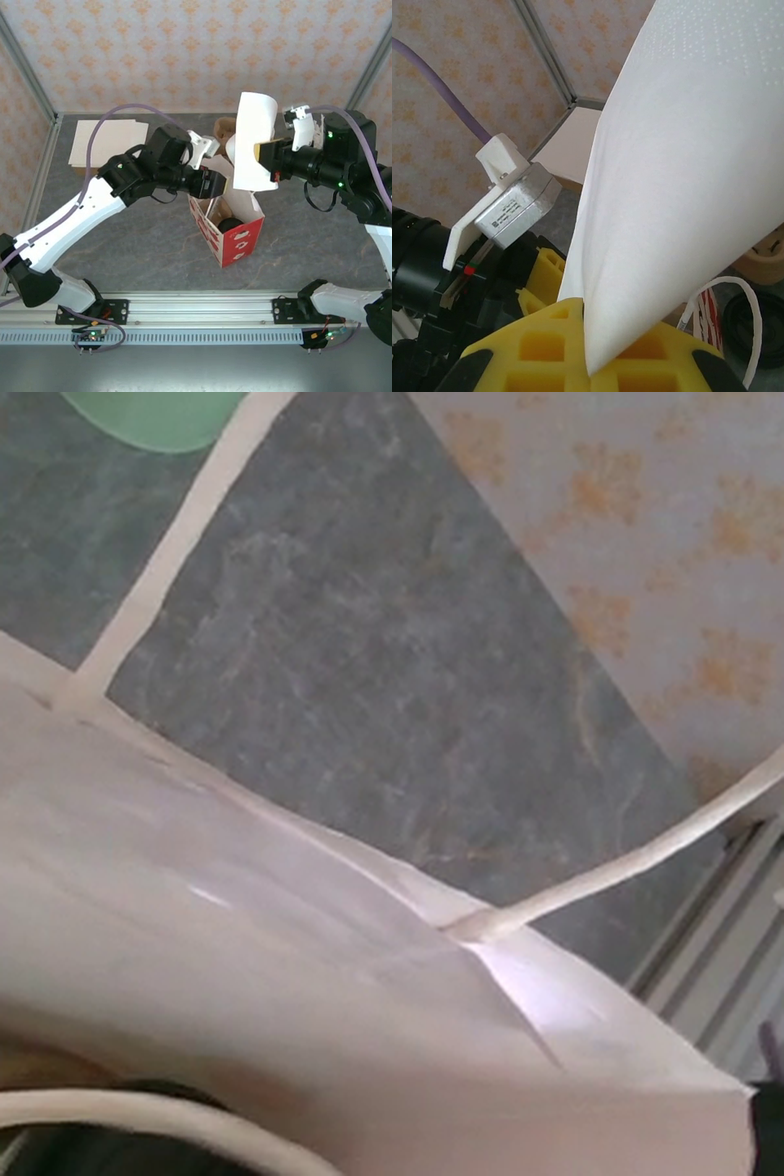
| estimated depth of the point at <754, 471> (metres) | 0.61 |
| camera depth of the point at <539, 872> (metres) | 0.56 |
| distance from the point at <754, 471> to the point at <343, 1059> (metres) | 0.49 |
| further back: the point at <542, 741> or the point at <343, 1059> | point at <542, 741> |
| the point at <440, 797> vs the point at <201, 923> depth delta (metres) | 0.33 |
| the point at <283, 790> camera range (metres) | 0.49 |
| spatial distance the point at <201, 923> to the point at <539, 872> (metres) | 0.37 |
